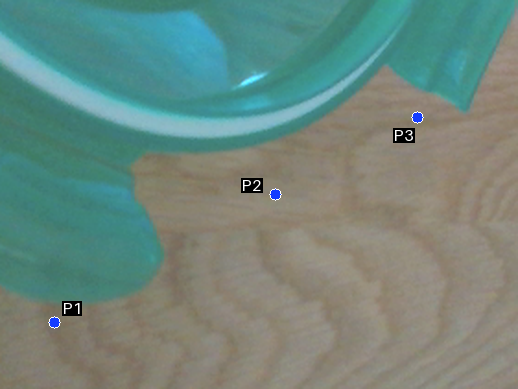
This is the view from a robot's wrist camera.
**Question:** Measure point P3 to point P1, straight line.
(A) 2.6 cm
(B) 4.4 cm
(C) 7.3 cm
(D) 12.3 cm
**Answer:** D

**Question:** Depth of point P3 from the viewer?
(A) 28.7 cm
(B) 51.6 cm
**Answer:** A

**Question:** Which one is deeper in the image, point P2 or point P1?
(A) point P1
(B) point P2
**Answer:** B

